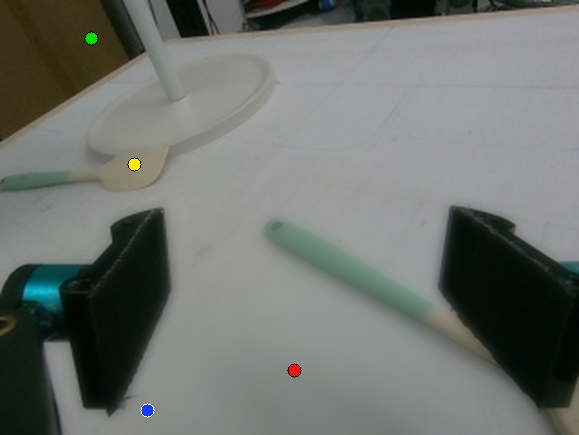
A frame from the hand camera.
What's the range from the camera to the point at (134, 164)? Estimated at 0.326 m.
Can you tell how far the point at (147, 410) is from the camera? It's 0.170 m away.
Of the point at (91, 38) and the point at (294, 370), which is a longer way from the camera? I think the point at (91, 38).
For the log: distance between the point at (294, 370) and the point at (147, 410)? roughly 0.068 m
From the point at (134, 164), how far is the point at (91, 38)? Around 1.891 m, point to point.
